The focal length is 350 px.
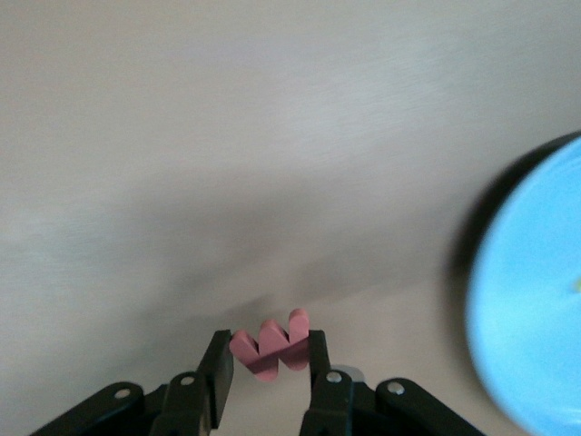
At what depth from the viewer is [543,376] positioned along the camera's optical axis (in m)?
0.21

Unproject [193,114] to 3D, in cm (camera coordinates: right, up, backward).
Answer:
(-5.4, 5.8, -19.3)

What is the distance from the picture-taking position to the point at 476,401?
0.22 meters

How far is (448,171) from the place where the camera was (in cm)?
20.1

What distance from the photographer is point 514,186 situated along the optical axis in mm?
203

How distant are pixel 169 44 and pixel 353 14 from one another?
3.95 inches

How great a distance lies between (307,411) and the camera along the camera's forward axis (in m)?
0.09

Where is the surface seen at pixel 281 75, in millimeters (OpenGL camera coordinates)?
(-6, 78, -191)

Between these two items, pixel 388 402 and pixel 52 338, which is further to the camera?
pixel 52 338

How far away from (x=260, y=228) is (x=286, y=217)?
16 mm

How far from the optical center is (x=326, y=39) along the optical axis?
18.9 cm

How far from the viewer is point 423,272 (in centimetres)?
20.9

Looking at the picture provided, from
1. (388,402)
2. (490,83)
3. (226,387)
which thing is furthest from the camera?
(490,83)

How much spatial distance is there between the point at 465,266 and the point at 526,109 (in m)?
0.10

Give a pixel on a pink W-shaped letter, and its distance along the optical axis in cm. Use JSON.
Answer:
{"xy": [271, 350], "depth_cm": 14.9}

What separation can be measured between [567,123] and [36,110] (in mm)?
297

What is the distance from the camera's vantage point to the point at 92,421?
95 mm

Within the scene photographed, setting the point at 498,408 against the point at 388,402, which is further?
the point at 498,408
